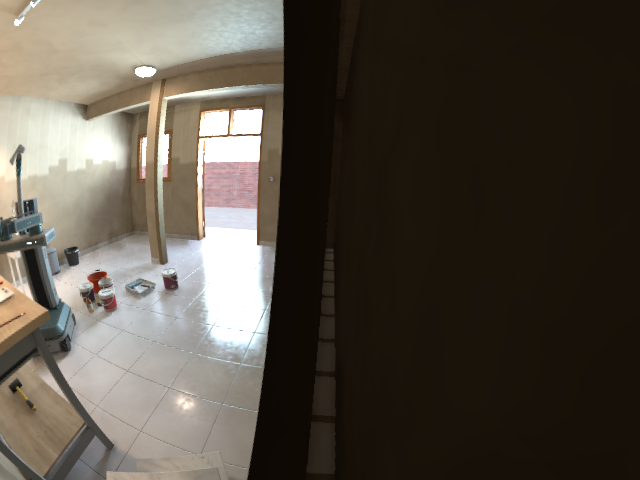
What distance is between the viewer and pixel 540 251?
0.367ft

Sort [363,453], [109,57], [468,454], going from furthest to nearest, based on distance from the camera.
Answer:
[109,57] → [363,453] → [468,454]

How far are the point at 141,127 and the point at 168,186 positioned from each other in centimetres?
153.8

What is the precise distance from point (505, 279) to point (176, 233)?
5.253m

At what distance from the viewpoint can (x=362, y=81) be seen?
1129 mm

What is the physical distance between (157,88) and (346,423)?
4.062 meters

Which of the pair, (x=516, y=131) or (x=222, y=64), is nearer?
(x=516, y=131)

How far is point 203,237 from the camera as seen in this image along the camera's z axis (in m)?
4.661

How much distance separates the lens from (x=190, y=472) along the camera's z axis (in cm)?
43.8

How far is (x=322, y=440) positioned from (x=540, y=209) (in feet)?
4.764

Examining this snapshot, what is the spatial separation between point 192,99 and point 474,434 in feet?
16.491

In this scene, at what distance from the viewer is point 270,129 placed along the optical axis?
3.861 metres

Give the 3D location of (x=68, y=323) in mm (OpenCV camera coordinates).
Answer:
(-2187, 726, 1256)

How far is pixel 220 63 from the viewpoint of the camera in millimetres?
2284

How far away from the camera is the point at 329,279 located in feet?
10.465

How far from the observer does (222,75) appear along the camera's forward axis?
2436mm

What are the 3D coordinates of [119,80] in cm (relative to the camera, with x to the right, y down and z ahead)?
(-273.0, -217.2, 206.5)

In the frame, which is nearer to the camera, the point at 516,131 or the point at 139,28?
the point at 516,131

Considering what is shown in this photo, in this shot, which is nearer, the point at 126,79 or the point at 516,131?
the point at 516,131

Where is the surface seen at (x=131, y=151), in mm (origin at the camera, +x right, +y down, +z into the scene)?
(-4061, -1907, 4002)

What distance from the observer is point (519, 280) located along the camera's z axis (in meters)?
0.130

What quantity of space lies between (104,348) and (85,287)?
3.225ft

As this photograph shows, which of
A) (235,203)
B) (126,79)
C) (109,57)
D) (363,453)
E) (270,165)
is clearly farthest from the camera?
(235,203)
